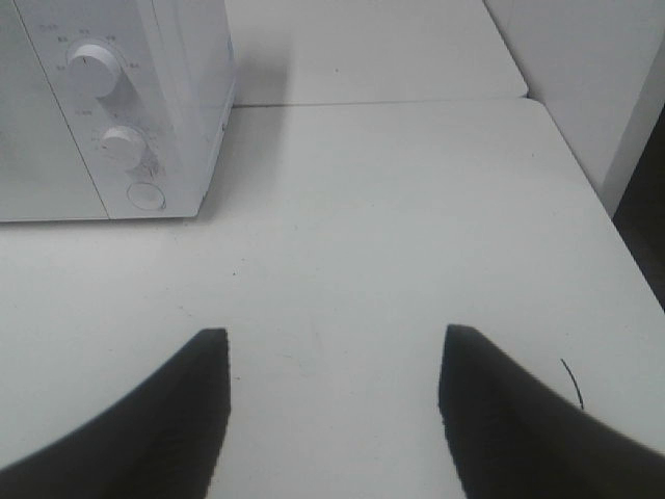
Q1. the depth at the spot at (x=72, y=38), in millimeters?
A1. 409mm

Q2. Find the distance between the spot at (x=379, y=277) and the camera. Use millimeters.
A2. 495mm

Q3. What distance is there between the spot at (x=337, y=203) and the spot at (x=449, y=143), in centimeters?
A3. 18.1cm

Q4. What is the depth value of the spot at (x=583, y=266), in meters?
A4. 0.497m

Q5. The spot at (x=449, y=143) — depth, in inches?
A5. 25.8in

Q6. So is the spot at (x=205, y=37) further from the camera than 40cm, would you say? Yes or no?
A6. yes

